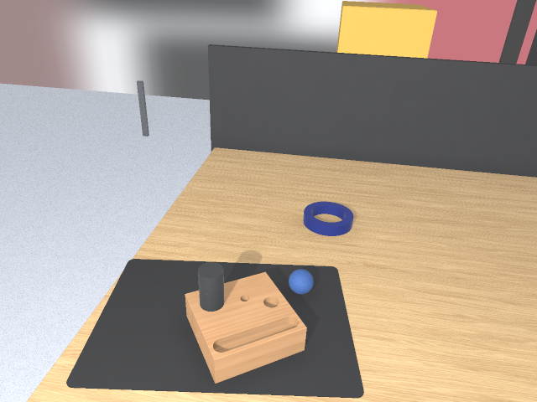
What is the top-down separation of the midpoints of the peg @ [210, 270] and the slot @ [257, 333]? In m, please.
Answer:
0.091 meters
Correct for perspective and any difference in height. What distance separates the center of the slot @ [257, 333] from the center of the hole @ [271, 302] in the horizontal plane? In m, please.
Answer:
0.066 meters
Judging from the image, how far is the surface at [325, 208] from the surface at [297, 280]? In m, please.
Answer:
0.299 meters
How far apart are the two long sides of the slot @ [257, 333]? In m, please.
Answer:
0.023 meters
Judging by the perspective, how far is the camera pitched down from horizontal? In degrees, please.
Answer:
29°
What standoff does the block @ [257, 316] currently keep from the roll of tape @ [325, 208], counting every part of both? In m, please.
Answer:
0.224 meters
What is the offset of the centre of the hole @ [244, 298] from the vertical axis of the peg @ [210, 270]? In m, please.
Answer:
0.050 meters
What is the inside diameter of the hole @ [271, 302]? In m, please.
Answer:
0.024 meters
